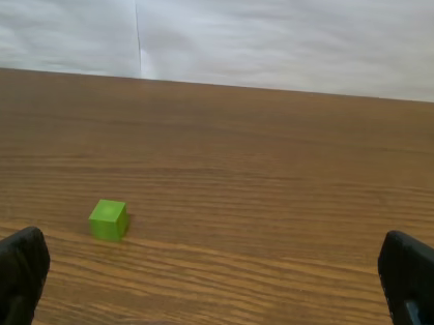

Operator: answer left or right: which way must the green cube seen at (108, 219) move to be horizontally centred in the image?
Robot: right
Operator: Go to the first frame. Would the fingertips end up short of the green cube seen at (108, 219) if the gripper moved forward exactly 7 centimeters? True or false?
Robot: true
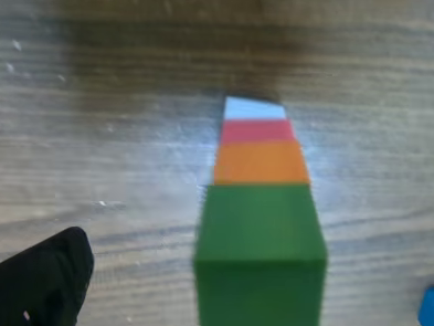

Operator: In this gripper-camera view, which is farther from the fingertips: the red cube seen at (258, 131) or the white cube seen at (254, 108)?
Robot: the white cube
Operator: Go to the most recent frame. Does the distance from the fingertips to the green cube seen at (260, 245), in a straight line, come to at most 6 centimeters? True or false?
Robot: true
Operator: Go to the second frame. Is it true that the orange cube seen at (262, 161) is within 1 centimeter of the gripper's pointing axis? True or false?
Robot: false
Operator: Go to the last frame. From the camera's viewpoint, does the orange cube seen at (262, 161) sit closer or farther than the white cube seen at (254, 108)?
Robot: closer
